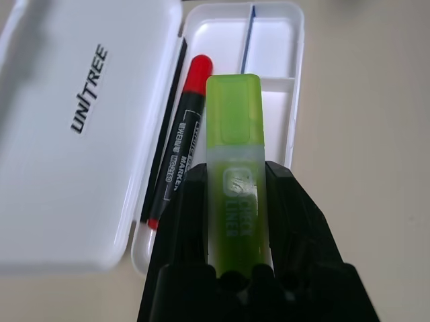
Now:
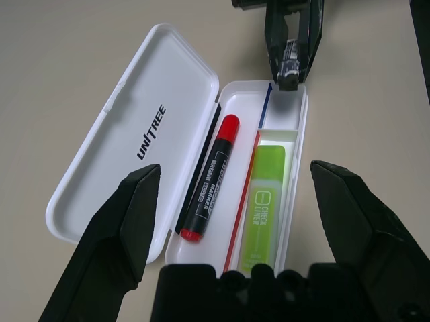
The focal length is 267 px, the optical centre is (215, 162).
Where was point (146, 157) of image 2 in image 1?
[85, 130]
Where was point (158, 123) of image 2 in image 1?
[97, 75]
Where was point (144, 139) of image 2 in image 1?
[79, 101]
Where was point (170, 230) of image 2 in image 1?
[134, 221]
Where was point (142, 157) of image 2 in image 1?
[80, 130]
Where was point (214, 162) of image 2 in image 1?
[183, 125]
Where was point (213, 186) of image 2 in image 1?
[184, 158]
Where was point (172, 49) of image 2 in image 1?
out of view
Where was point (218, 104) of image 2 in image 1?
[183, 39]
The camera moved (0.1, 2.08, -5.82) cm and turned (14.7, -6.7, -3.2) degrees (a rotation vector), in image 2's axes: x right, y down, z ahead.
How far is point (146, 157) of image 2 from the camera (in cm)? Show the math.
Same point in image 1: (85, 130)
Lens distortion: small
With the camera's turn undone = (85, 130) rotated by (-14.7, 6.7, 3.2) degrees = (122, 193)
Parallax in y = 193 - 157 = 36 px
Pixels from centre = 193 - 162 = 31 px
Depth = (focal length · move down - pixels from centre · move ahead) / parallax = (267 · 2.08 - 31 · (-5.82)) / 36 = (555.36 - (-180.42)) / 36 = 735.78 / 36 = 20.4 cm
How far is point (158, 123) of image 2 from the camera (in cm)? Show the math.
Same point in image 1: (97, 75)
Lens distortion: small
With the camera's turn undone = (97, 75) rotated by (-14.7, 6.7, 3.2) degrees = (140, 143)
Parallax in y = 143 - 123 = 20 px
Pixels from centre = 143 - 162 = -19 px
Depth = (focal length · move down - pixels from centre · move ahead) / parallax = (267 · 2.08 - (-19) · (-5.82)) / 20 = (555.36 - 110.58) / 20 = 444.78 / 20 = 22.2 cm
